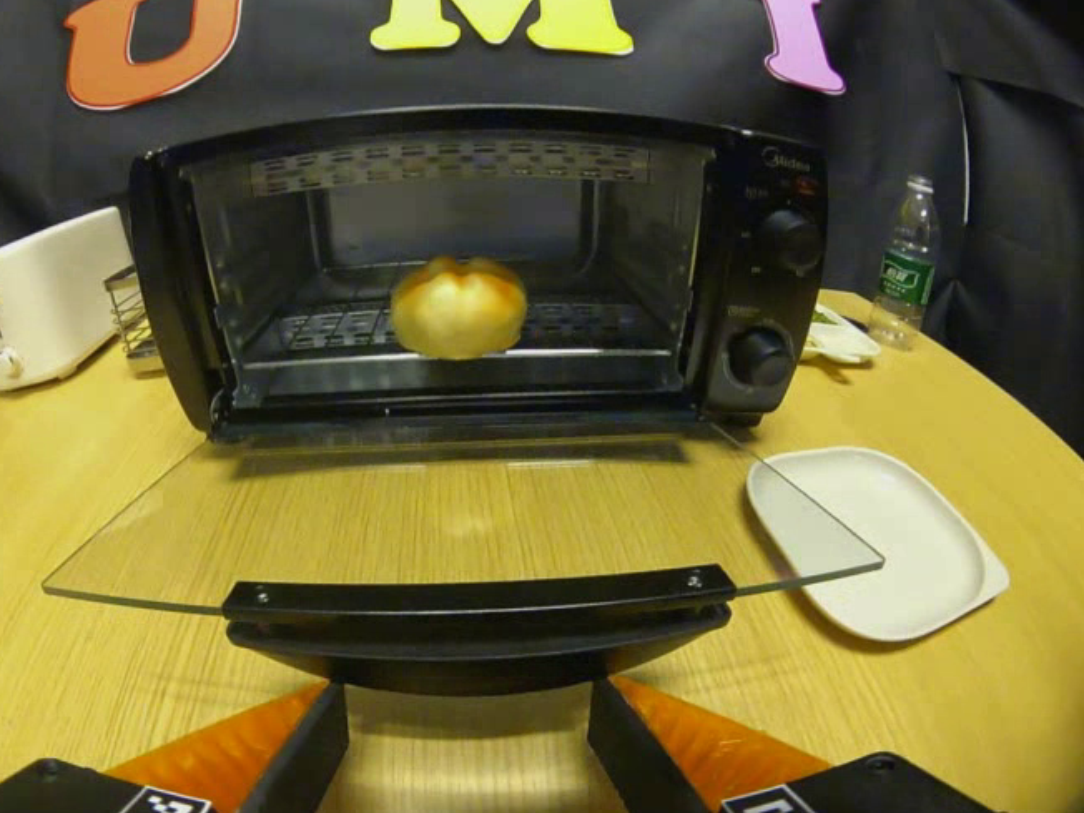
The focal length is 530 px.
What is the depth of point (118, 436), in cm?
31.2
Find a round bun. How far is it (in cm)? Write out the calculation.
Position in the image: (456, 298)
Opposite edges: (391, 308), (524, 308)
Apparent span = 524 - 391 = 133 px
Real span: about 6.3 cm
Distance from the camera = focal length * real span / apparent span = 530 * 6.3 / 133 = 25.1 cm
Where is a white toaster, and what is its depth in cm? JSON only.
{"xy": [57, 273], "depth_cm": 33.5}
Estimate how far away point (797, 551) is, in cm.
21.3
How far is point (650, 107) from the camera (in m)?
0.502
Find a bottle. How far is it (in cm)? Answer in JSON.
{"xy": [906, 295], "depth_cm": 37.5}
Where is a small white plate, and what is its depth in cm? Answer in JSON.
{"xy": [885, 614], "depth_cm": 17.6}
